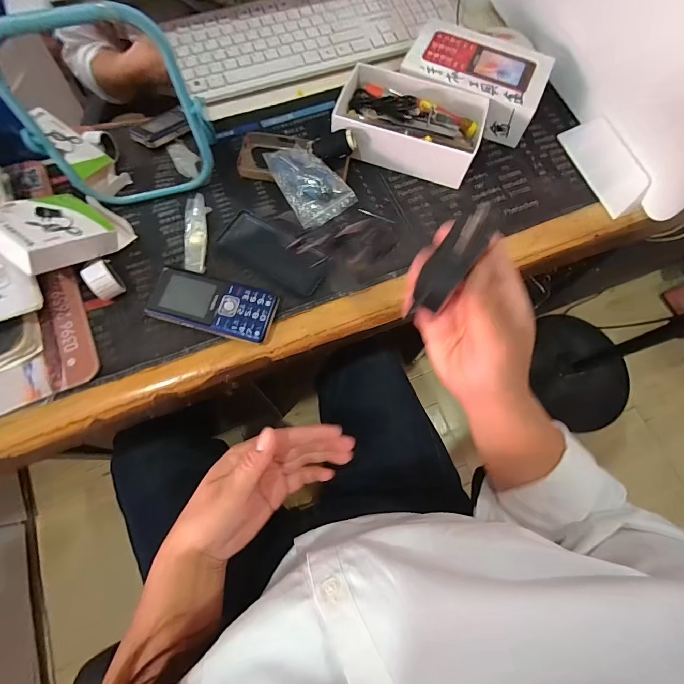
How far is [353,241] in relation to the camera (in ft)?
1.38

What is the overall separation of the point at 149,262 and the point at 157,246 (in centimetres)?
2.1

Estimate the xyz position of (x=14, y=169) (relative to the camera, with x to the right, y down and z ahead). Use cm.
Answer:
(-39.6, -20.8, 44.2)

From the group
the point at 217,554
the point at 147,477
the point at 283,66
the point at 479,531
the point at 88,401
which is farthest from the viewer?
the point at 147,477

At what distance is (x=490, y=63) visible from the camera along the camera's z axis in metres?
0.45

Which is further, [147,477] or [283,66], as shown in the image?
[147,477]

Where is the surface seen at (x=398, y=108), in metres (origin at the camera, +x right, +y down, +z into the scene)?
(0.068, -0.281, 0.441)

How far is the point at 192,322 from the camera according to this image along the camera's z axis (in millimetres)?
374

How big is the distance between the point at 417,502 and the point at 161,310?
40.2 cm

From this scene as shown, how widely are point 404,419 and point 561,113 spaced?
48.2 centimetres

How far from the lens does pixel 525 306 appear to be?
0.25m

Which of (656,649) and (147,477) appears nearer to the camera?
(656,649)

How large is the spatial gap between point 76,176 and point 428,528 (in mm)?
477

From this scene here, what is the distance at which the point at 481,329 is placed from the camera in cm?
25.0

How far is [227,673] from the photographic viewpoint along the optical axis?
0.21 meters

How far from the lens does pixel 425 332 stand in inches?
11.56

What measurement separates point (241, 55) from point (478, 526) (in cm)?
60.7

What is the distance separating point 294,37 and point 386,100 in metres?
0.18

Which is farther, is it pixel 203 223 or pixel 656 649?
pixel 203 223

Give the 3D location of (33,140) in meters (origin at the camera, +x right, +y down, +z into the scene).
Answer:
(-0.290, -0.189, 0.344)

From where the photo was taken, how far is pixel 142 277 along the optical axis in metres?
0.40

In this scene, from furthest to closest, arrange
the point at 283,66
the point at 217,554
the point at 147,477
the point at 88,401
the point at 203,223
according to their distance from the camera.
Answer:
the point at 147,477, the point at 283,66, the point at 203,223, the point at 88,401, the point at 217,554

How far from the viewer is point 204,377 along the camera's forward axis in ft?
1.24
